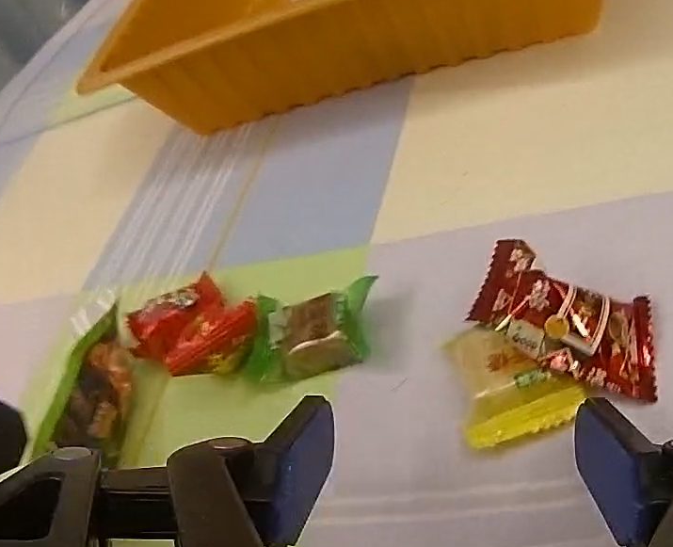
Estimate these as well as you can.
[request] Pixel <226, 37> or pixel <65, 64>, which one's closer? Tell me briefly.
[reply] Of pixel <65, 64> and pixel <226, 37>, the shallower in depth is pixel <226, 37>.
[request] Less than 40 cm between the lens and pixel <479, 274>? Reply YES or NO.
[reply] YES
[request] Nearer to camera: pixel <317, 112>, or pixel <592, 10>? Tell me briefly.
[reply] From the camera's viewpoint, the closer of pixel <317, 112> and pixel <592, 10> is pixel <592, 10>.
[request] Pixel <83, 216> — depth? Tell me briefly.
[reply] Looking through the camera, pixel <83, 216> is about 36.9 cm away.
[request] Compute the depth of pixel <268, 520> in camera coordinates. Tell me briefly.
[reply] The camera sees pixel <268, 520> at a depth of 9.9 cm.
